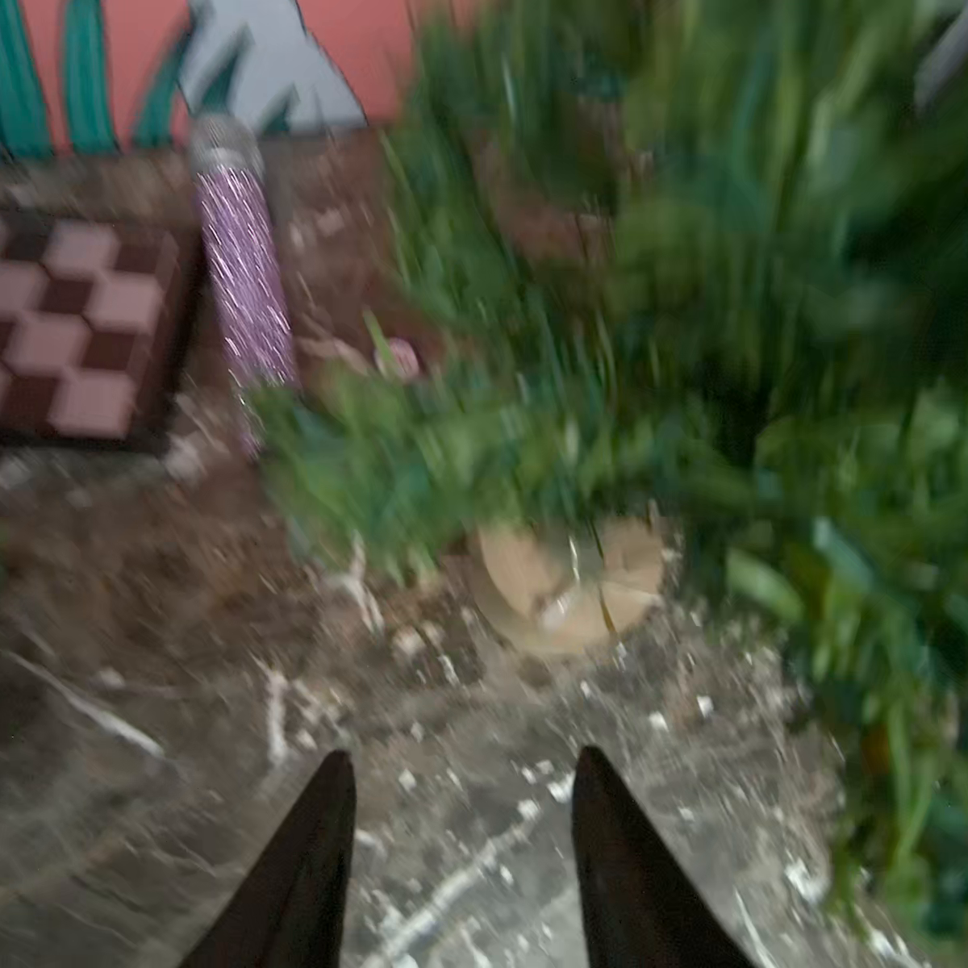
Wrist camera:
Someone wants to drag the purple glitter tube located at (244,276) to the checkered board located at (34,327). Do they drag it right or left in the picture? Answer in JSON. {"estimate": "left"}
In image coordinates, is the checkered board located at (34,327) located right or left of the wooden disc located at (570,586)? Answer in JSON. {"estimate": "left"}
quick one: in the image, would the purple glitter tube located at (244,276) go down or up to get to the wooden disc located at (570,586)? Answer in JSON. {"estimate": "down"}
